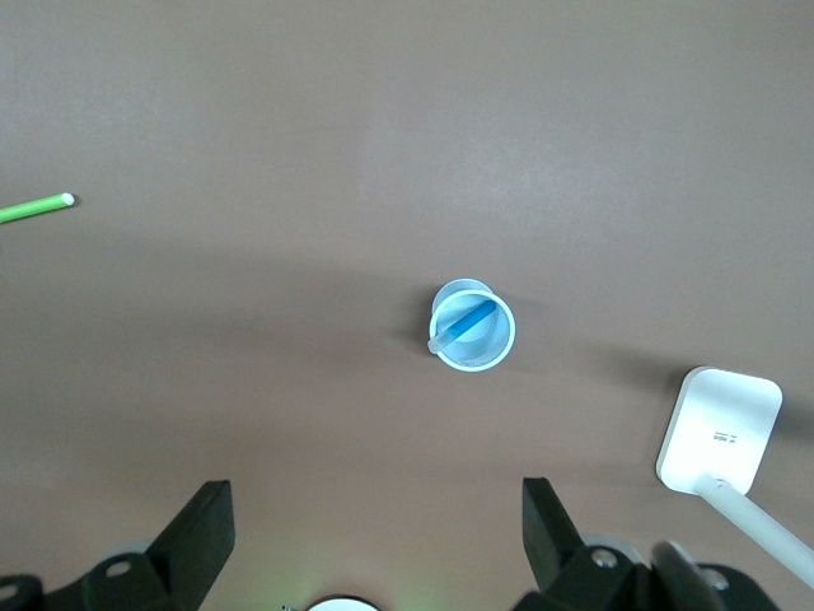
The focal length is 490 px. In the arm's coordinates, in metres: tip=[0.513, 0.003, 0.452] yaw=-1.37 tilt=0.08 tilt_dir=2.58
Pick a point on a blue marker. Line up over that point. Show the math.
Blue marker: at (464, 325)
Going straight down, the gripper lands at: (417, 292)
Offset right in the picture ≈ 0.056 m
Offset up in the picture ≈ -0.030 m
Picture right, in the arm's axes = (cos(yaw), sin(yaw)) = (cos(-1.37), sin(-1.37)) = (0.199, -0.980)
Picture up, in the arm's axes = (-sin(yaw), cos(yaw)) = (0.980, 0.199)
Move = offset right × picture right + offset up × picture up = 0.056 × (0.199, -0.980) + (-0.030) × (0.980, 0.199) = (-0.018, -0.061) m
Target = tip + move = (0.513, 0.003) + (-0.018, -0.061) = (0.495, -0.058) m
Length of the move = √((-0.018)² + (-0.061)²) = 0.064 m
Already lined up (within 0.02 m)? 0.064 ≥ 0.02, so no
